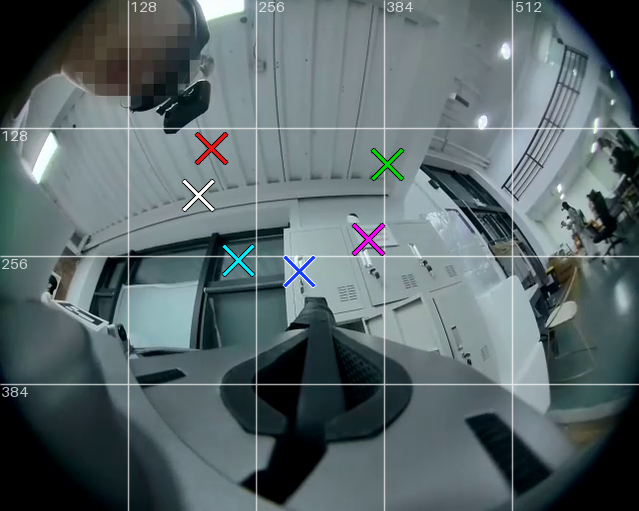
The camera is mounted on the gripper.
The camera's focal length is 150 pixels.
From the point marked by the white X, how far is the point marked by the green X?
Around 2.21 m.
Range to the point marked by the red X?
Around 1.04 m.
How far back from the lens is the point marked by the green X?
Around 1.49 m.
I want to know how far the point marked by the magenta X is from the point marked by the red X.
Around 1.58 m.
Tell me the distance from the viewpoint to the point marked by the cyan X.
Around 1.52 m.
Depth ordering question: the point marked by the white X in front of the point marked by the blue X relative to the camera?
No.
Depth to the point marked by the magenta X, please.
Around 0.73 m.
